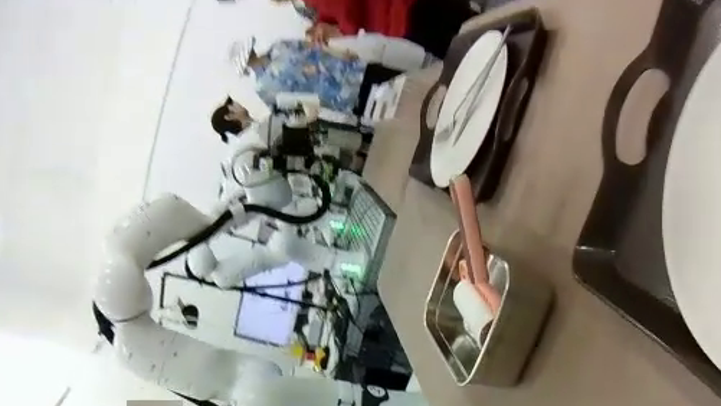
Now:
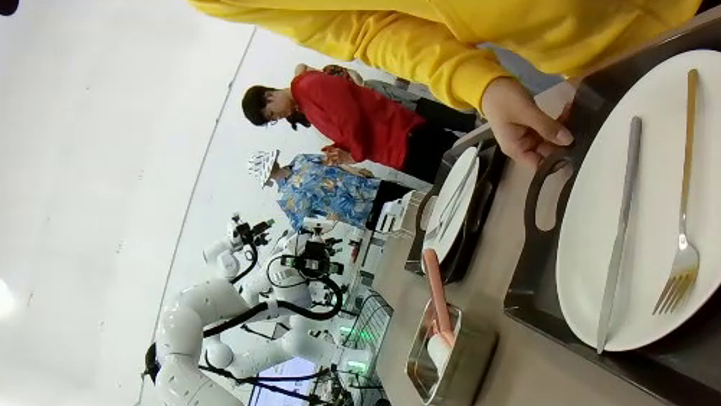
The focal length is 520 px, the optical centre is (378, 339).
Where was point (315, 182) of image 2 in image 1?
[296, 68]
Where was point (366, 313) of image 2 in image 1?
[358, 208]
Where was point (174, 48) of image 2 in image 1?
out of view
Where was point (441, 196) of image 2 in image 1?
[453, 87]
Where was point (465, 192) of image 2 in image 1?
[489, 86]
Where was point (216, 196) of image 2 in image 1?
[193, 91]
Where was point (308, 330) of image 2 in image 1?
[296, 229]
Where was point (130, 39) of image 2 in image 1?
out of view
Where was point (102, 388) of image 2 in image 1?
[88, 301]
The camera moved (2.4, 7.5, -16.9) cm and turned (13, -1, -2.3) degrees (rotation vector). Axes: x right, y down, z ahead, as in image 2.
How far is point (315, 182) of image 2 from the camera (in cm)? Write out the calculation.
Same point in image 1: (296, 68)
Lens distortion: too large to triangulate
Estimated depth ≈ 326.9 cm
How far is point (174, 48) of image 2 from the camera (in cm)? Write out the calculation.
Same point in image 1: out of view, so can't triangulate
Estimated depth ≈ 449.5 cm
